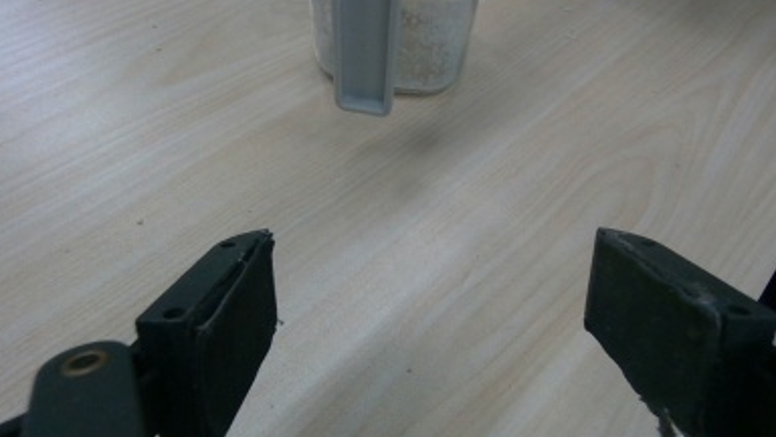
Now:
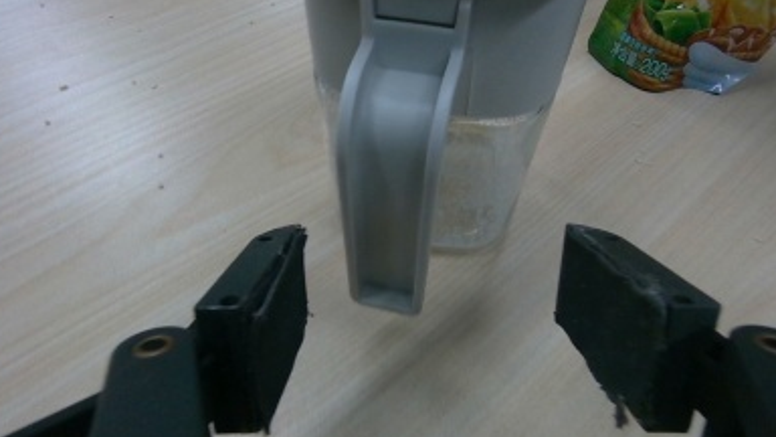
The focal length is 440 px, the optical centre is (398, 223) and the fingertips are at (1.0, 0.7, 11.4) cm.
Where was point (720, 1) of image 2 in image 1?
out of view
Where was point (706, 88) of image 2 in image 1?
out of view
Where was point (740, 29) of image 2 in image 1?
out of view
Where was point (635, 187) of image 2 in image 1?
[563, 54]
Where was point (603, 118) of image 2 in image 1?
[540, 5]
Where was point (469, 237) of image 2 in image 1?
[427, 81]
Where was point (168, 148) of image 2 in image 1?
[161, 21]
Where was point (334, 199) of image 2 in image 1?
[314, 58]
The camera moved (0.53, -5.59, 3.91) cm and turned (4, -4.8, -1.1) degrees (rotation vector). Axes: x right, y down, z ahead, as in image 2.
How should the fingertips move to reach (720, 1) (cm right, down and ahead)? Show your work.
Match in image 1: out of view, so can't triangulate
Estimated depth: about 19.9 cm
Right of the camera = (x - centre x) * depth / focal length = (720 - 398) * 19.9 / 440 = 14.6 cm
Down from the camera = (y - centre y) * depth / focal length = (1 - 223) * 19.9 / 440 = -10.0 cm
Offset = (right, down, depth) - fingertips = (14.6, -10.0, 19.9) - (1.0, 0.7, 11.4) = (13.6, -10.7, 8.5) cm
Between the fingers? no
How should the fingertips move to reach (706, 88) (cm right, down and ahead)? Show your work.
Match in image 1: out of view, so can't triangulate
Estimated depth: about 23.1 cm
Right of the camera: about 16.4 cm
Down from the camera: about -7.2 cm
Offset = (right, down, depth) - fingertips = (16.4, -7.2, 23.1) - (1.0, 0.7, 11.4) = (15.4, -7.9, 11.7) cm
Between the fingers? no
